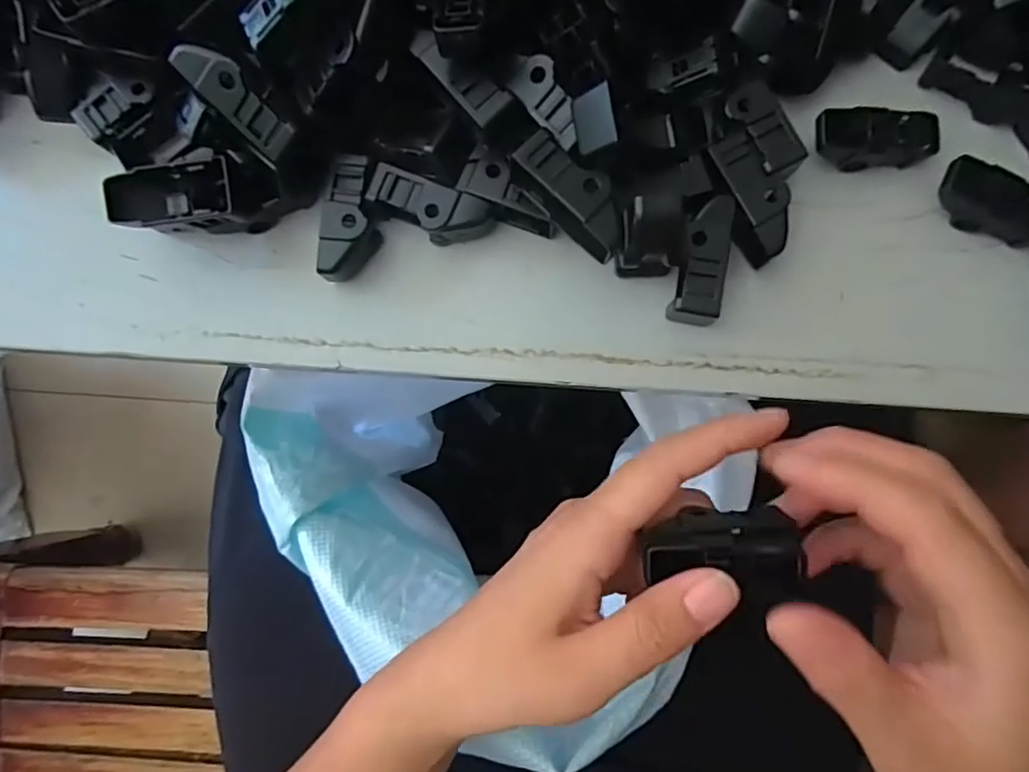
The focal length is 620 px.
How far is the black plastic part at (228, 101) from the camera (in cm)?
22.0
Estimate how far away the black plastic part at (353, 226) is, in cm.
25.1
